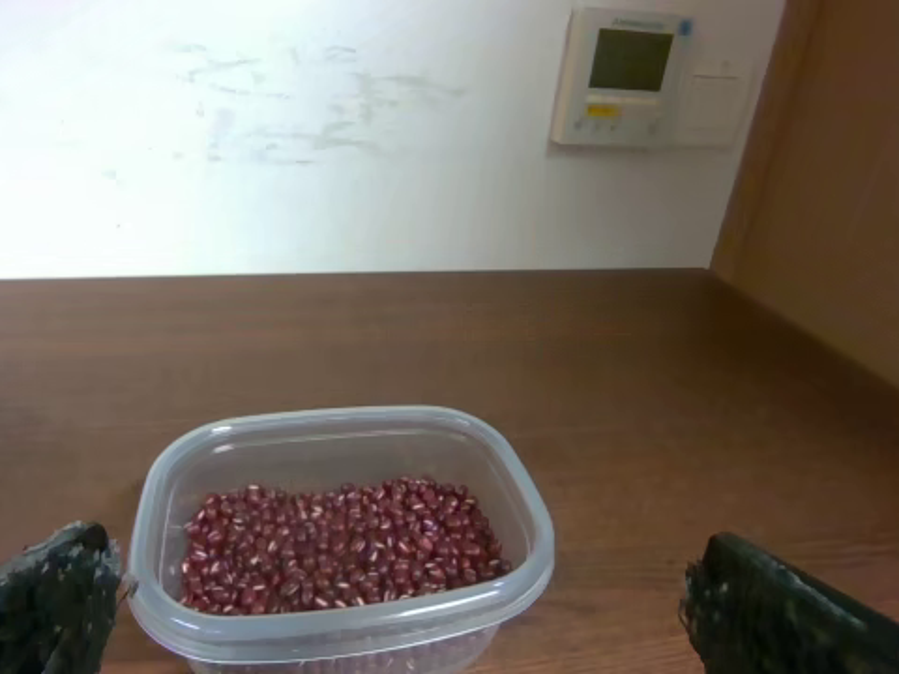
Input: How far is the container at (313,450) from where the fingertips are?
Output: 20.5 cm
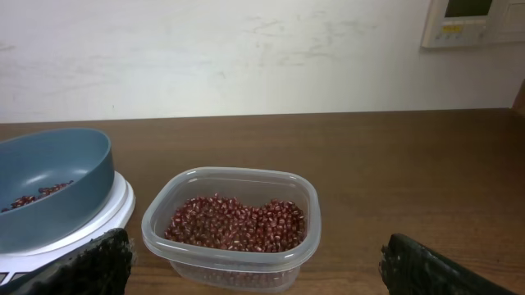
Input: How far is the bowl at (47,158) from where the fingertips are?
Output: 37.9 cm
